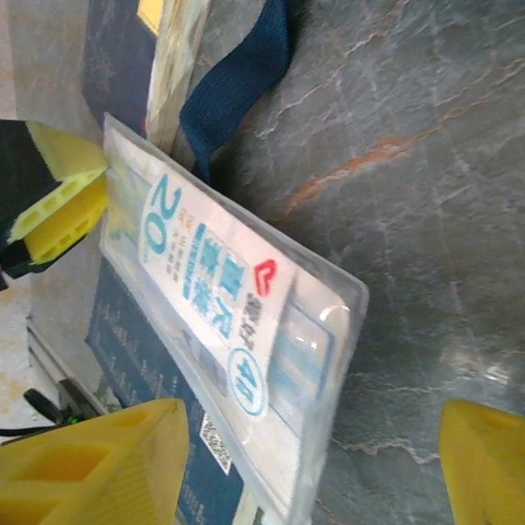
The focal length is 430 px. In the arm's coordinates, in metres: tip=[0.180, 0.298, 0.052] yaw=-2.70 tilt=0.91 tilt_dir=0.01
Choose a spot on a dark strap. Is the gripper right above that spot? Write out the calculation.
Dark strap: pixel (229, 90)
Going straight down, the gripper lands at: (415, 376)
Gap right in the image: about -0.071 m
Gap up in the image: about 0.088 m
Image right, in the arm's axes = (cos(yaw), sin(yaw)) = (cos(-2.70), sin(-2.70)) = (-0.904, -0.427)
Image up, in the arm's axes = (-sin(yaw), cos(yaw)) = (0.427, -0.904)
Move = gap right * image right + gap up * image up = -0.071 * (-0.904, -0.427) + 0.088 * (0.427, -0.904) = (0.102, -0.049) m
Target = tip + move = (0.180, 0.298) + (0.102, -0.049) = (0.282, 0.249) m
Distance to move = sqrt(0.102^2 + (-0.049)^2) = 0.113 m
Lined up (within 0.02 m)? 0.113 >= 0.02, so no
